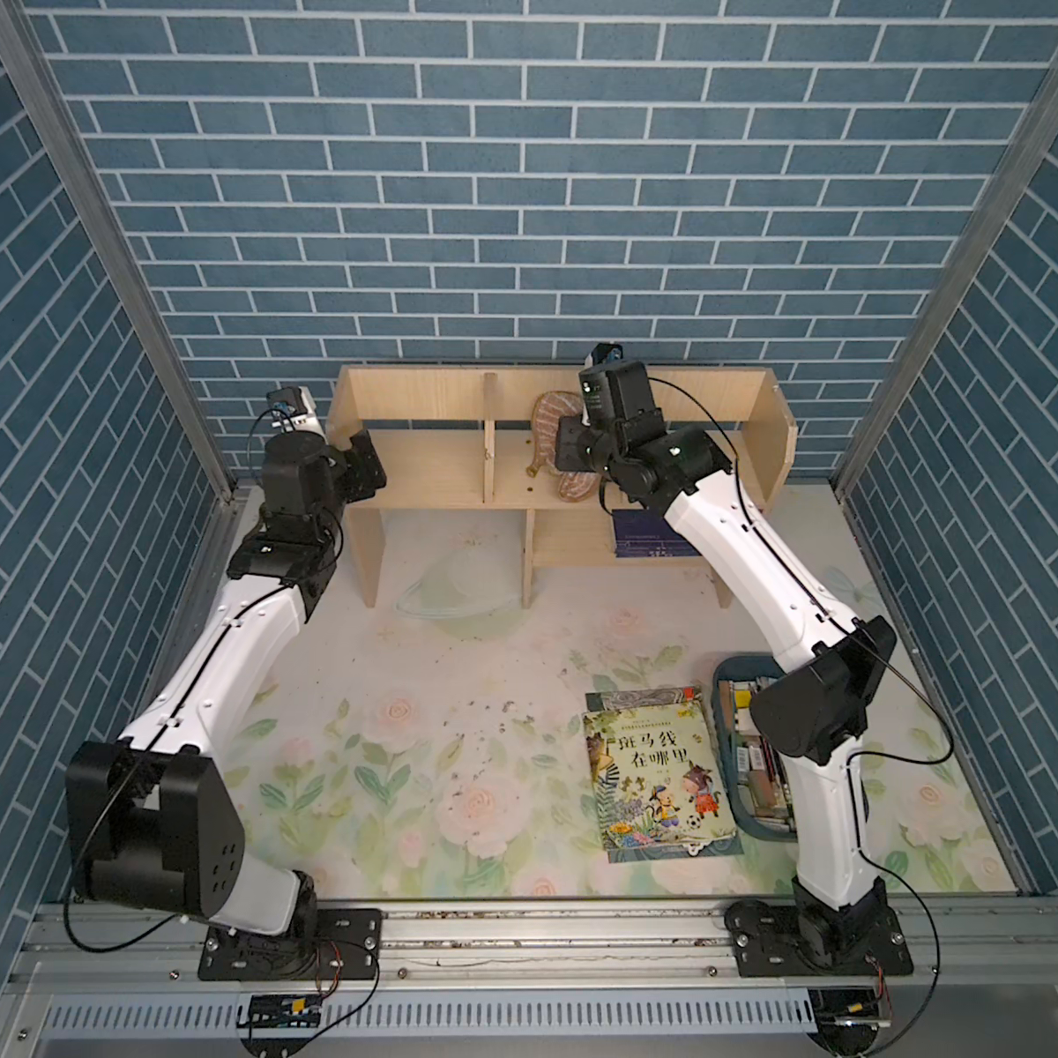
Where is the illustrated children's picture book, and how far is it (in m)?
(663, 796), 0.850 m
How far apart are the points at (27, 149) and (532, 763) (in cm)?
98.4
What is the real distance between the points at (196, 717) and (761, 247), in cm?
90.9
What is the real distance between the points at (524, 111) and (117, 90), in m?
0.488
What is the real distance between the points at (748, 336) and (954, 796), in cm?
71.5
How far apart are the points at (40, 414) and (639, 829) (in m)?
0.900
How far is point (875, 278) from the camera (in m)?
0.969
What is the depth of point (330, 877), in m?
0.801
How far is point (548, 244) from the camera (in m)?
0.922
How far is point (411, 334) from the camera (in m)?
1.030
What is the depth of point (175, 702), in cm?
46.6
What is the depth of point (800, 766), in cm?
58.6
